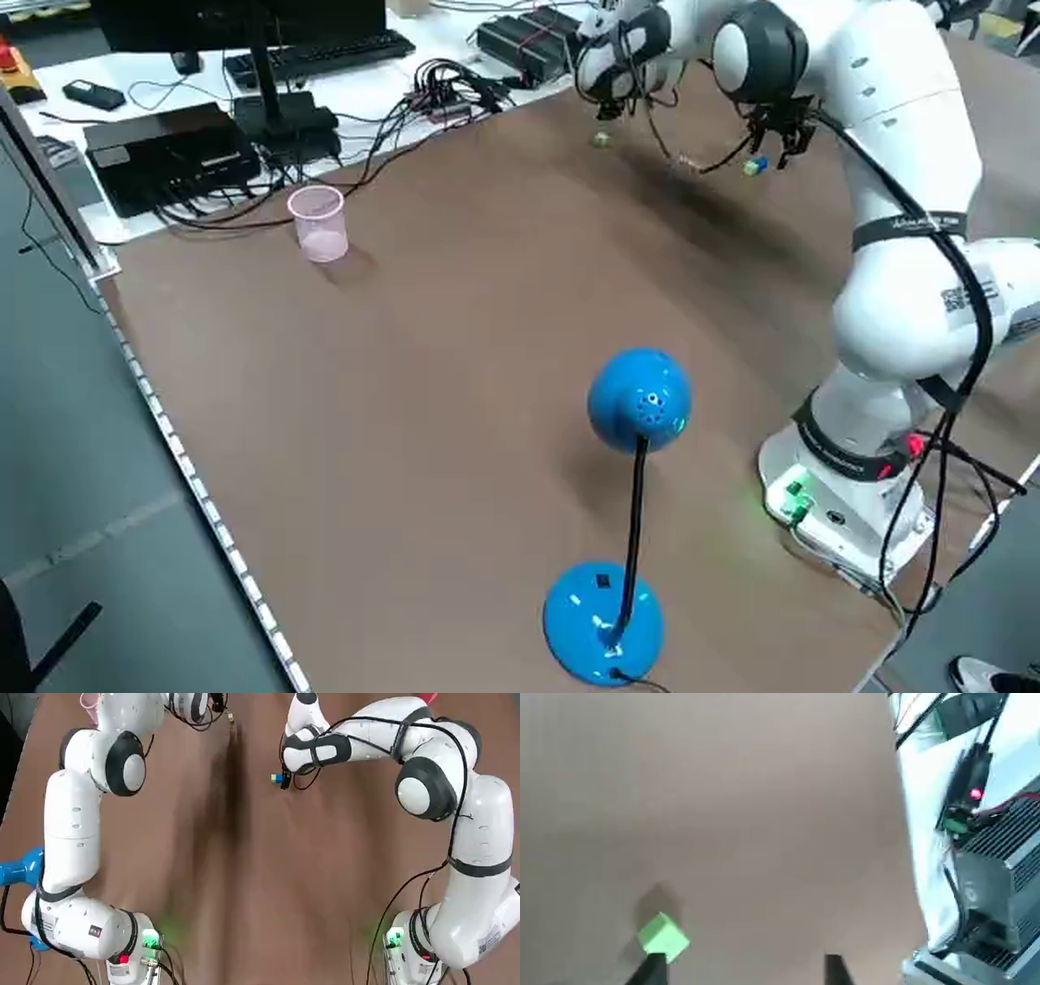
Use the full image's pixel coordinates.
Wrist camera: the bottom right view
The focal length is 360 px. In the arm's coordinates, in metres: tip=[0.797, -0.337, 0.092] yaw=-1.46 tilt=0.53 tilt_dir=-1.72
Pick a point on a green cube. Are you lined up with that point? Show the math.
Green cube: pixel (663, 936)
Where the gripper would land: (691, 901)
Gap right in the picture: about -0.024 m
Gap up in the picture: about -0.006 m
Picture right, in the arm's axes = (cos(yaw), sin(yaw)) = (cos(-1.46), sin(-1.46)) = (0.111, -0.994)
Picture up, in the arm's axes = (-sin(yaw), cos(yaw)) = (0.994, 0.111)
Move = gap right * picture right + gap up * picture up = -0.024 * (0.111, -0.994) + (-0.006) * (0.994, 0.111) = (-0.009, 0.023) m
New position = tip + move = (0.797, -0.337) + (-0.009, 0.023) = (0.788, -0.314) m
Length of the move = sqrt((-0.009)^2 + 0.023^2) = 0.025 m
Lined up (within 0.02 m)? 0.025 >= 0.02, so no
